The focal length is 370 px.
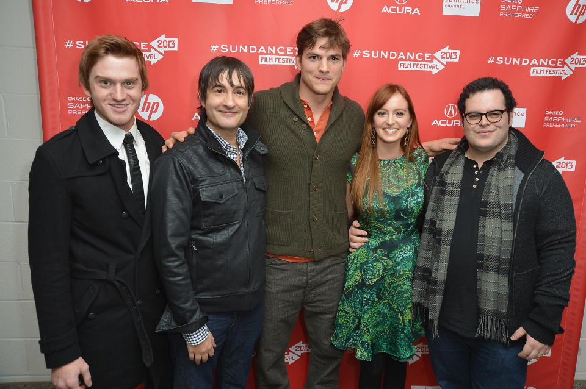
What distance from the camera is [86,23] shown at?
197cm

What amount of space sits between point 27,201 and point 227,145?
5.04 ft

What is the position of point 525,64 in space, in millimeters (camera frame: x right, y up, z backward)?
(1384, 771, -2178)

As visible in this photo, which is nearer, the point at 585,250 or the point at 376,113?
the point at 376,113

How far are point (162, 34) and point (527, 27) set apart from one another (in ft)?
6.91

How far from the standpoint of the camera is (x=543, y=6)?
2129 mm

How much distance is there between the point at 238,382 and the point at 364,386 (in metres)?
0.67

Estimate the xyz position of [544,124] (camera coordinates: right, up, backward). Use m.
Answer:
(1.52, 0.43, -2.22)

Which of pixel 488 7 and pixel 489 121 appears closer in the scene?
pixel 489 121

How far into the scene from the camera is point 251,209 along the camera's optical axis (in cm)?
157

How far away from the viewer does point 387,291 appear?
1.81 m

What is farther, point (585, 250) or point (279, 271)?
point (585, 250)

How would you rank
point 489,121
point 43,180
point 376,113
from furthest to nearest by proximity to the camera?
point 376,113 → point 489,121 → point 43,180

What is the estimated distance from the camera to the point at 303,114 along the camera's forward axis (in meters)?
1.77

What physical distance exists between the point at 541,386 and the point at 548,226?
1.58 meters

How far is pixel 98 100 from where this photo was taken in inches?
52.9

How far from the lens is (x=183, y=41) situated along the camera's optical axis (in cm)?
206

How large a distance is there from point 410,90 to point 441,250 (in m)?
1.05

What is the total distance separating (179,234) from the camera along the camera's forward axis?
138 cm

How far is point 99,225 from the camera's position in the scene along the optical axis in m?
1.31

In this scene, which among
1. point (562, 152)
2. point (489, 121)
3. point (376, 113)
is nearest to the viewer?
point (489, 121)

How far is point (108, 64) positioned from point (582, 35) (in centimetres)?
253

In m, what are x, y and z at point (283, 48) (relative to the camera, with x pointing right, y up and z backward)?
(-0.05, 0.84, -2.11)
